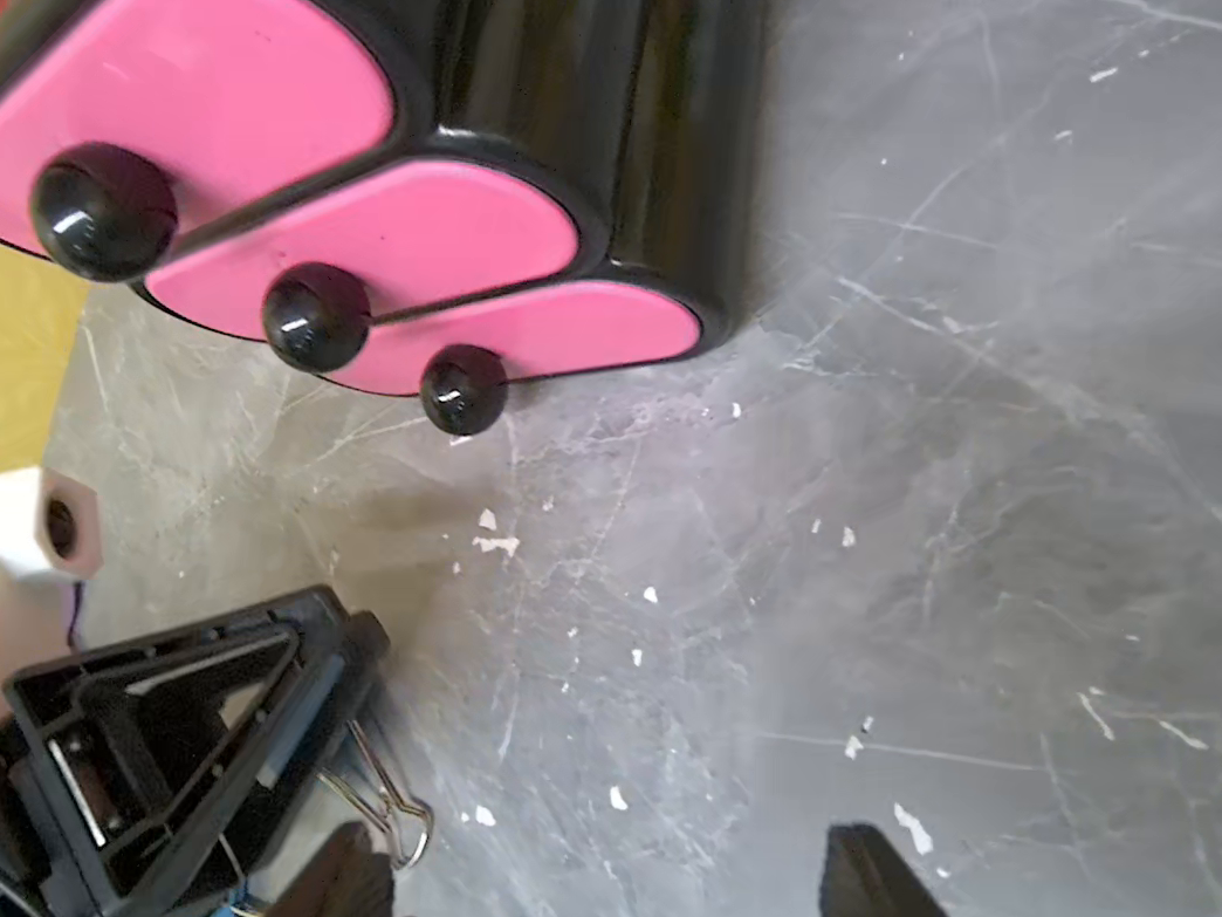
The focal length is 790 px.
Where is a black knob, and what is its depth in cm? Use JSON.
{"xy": [102, 203], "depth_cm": 18.3}
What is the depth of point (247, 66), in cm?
15.5
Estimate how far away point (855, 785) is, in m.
0.194
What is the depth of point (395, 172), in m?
0.181
